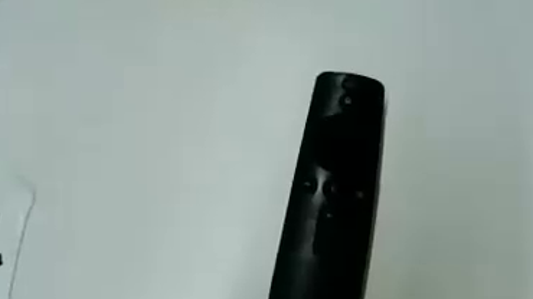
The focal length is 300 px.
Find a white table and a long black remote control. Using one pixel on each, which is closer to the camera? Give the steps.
White table: pixel (144, 104), depth ≈ 17.3 cm
Long black remote control: pixel (323, 226), depth ≈ 13.4 cm
Comparison: 13.4 < 17.3
Closer to the camera: long black remote control
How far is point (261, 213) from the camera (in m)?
0.150
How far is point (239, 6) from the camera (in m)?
0.203
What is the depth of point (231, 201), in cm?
15.2
